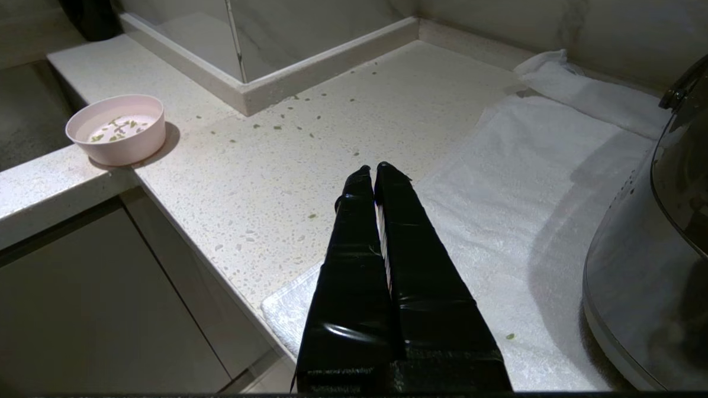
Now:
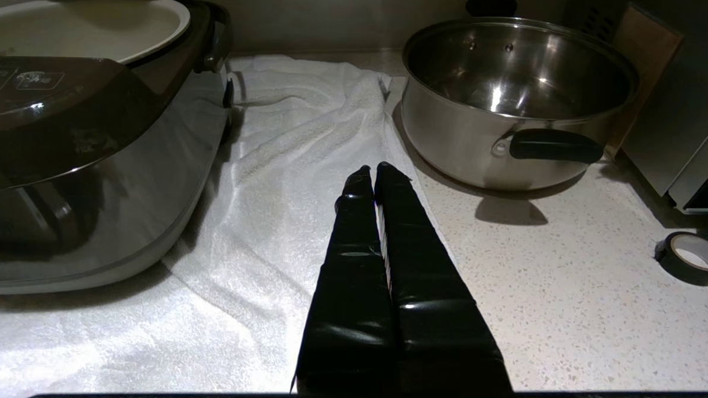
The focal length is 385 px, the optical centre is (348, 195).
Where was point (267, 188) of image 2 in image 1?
[465, 150]
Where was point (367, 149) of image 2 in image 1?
[559, 128]
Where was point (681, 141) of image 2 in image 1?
out of view
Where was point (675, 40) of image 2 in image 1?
out of view
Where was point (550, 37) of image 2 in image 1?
out of view
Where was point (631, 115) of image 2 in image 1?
out of view
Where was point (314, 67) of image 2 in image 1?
[492, 50]
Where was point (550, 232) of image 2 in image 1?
out of view
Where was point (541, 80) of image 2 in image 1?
out of view
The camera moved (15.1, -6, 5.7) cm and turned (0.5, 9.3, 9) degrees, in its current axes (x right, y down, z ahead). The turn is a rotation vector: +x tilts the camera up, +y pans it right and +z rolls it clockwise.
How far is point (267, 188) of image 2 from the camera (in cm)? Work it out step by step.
Match in image 1: (465, 150)
Lens distortion: small
Corrected for the turn = (465, 150) rotated by (-0.5, -9.3, -9) degrees = (392, 142)
Disparity in x = 392 - 267 = 125 px
Pixels from centre = 392 - 348 = 44 px
Depth = (focal length * move right - pixels from centre * move ahead) / disparity = (385 * 15.1 - 44 * 5.7) / 125 = (5813.5 - 250.8) / 125 = 5562.7 / 125 = 44.5 cm
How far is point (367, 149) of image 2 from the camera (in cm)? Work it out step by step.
Match in image 1: (559, 128)
Lens distortion: small
Corrected for the turn = (559, 128) rotated by (-0.5, -9.3, -9) degrees = (472, 111)
Disparity in x = 472 - 367 = 105 px
Pixels from centre = 472 - 348 = 124 px
Depth = (focal length * move right - pixels from centre * move ahead) / disparity = (385 * 15.1 - 124 * 5.7) / 105 = (5813.5 - 706.8) / 105 = 5106.7 / 105 = 48.6 cm
